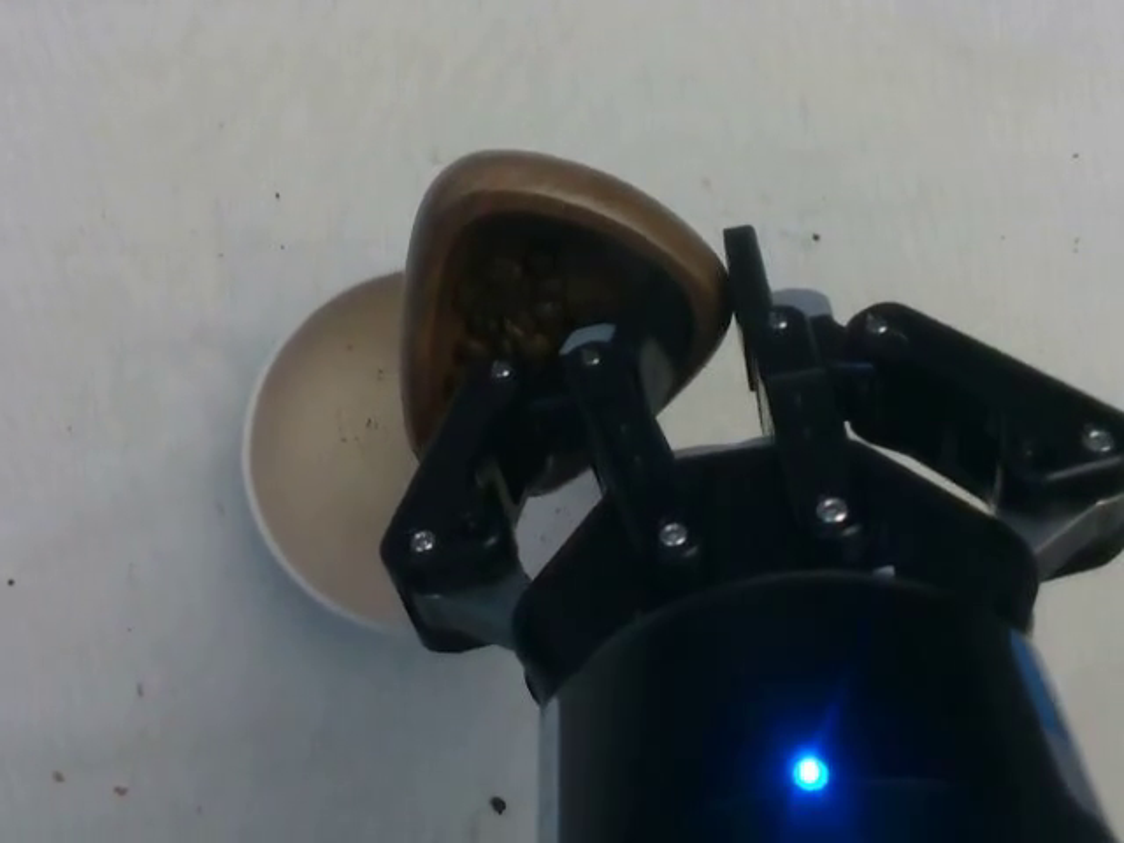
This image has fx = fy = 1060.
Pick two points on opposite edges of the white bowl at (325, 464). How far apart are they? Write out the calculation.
Actual span: about 9.7 cm
Edges: (328, 302), (328, 608)
Span in pixels = 608 - 302 = 306 px
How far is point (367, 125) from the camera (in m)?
0.384
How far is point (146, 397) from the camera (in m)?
0.383
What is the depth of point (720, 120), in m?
0.399
